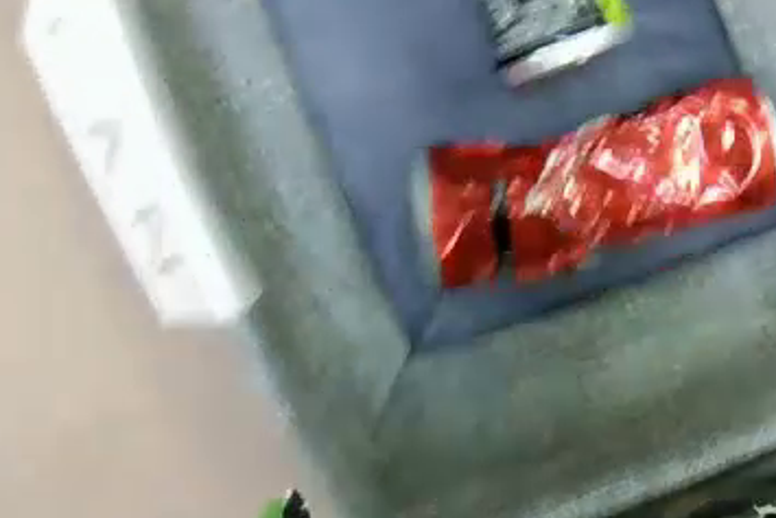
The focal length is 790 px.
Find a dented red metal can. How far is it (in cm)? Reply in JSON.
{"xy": [604, 182], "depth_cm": 25.6}
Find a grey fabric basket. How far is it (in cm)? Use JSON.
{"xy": [691, 372], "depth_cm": 27.7}
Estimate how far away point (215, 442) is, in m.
0.320
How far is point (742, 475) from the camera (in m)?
0.307
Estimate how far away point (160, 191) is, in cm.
20.3
